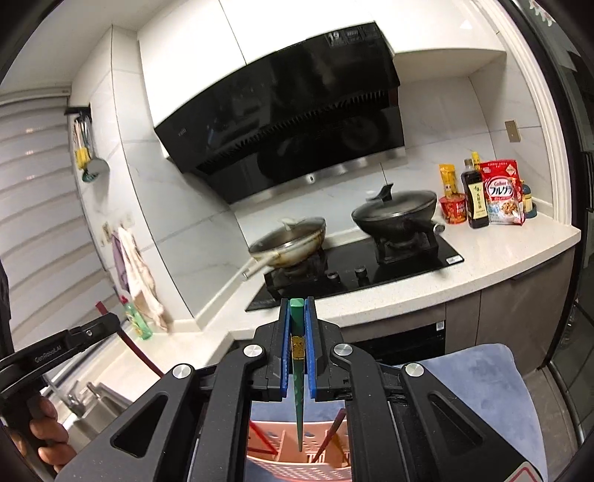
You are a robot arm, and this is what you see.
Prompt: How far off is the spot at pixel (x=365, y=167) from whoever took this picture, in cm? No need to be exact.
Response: 99 cm.

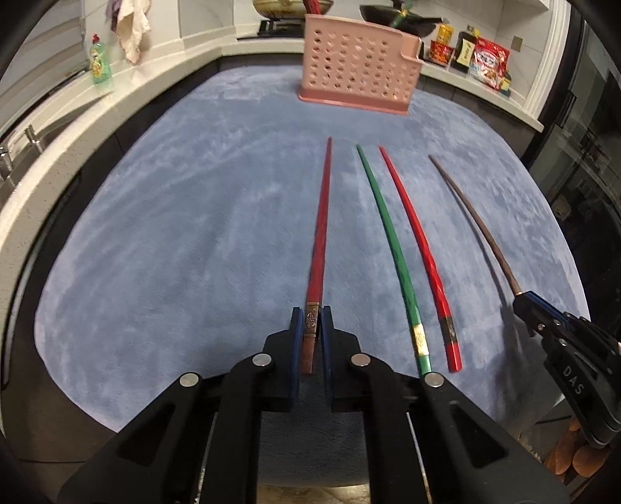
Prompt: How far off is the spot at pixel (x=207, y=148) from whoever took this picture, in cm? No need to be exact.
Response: 23 cm.

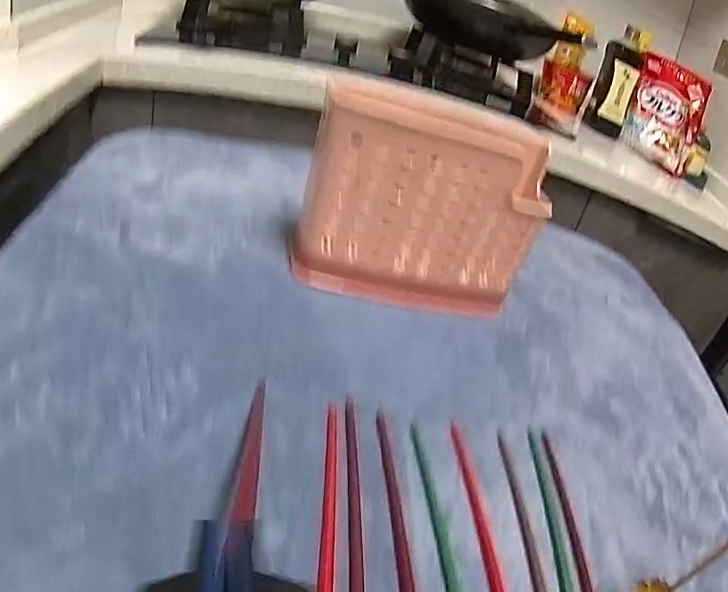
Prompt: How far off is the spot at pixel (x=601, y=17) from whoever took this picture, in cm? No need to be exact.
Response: 124 cm.

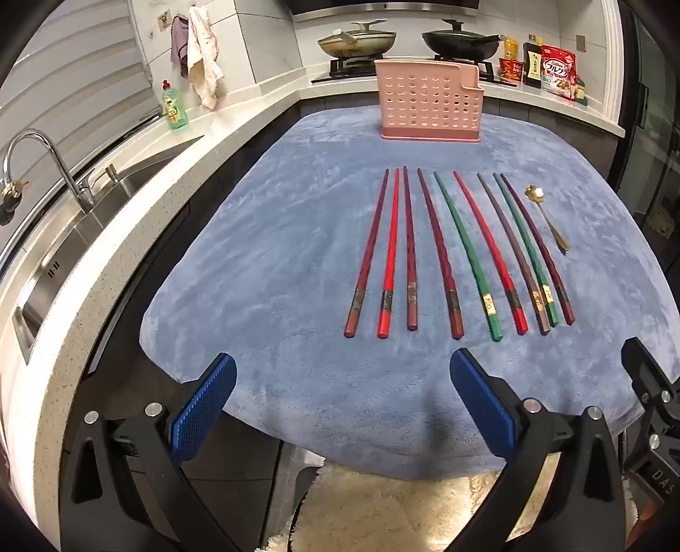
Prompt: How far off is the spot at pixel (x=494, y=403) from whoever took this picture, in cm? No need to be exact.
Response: 7 cm.

